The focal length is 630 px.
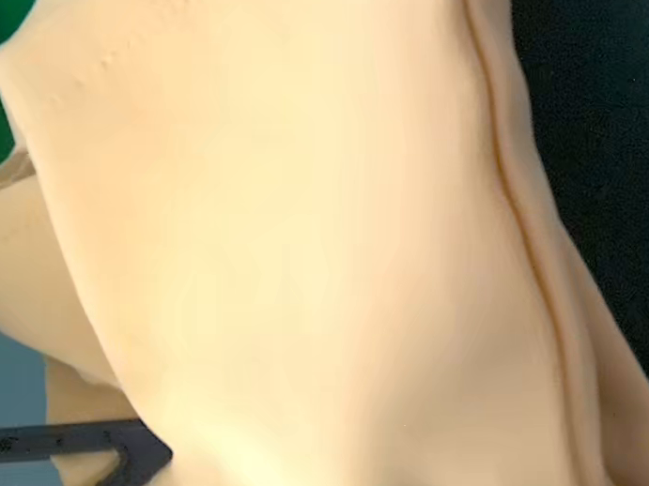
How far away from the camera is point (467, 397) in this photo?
0.333 feet

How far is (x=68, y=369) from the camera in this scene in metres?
0.252

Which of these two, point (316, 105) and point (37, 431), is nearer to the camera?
point (316, 105)

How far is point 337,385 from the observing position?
130 mm

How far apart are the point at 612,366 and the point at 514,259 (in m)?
0.022

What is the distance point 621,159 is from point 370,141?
0.045 m

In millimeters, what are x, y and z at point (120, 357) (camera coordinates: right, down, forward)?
(-54, 32, 212)

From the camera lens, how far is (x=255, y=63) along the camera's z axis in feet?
0.477

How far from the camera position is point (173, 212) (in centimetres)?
17.9

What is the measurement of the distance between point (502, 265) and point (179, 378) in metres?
0.125

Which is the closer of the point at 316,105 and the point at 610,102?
the point at 610,102

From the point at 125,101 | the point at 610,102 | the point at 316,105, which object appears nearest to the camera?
the point at 610,102

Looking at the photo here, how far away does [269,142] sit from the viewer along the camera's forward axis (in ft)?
0.481

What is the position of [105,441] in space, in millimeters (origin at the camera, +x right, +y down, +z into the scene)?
(-66, 61, 235)

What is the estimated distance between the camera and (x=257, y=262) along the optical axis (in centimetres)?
15.6

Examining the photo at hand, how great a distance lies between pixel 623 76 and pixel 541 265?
0.132 feet

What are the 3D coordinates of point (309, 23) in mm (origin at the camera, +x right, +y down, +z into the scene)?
(-1, -38, 130)

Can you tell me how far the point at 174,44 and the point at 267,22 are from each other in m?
0.031

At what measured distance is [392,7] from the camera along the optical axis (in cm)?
11.0

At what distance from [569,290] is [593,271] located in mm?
28

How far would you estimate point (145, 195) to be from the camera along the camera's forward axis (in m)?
0.184

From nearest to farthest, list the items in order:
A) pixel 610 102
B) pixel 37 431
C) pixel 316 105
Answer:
1. pixel 610 102
2. pixel 316 105
3. pixel 37 431
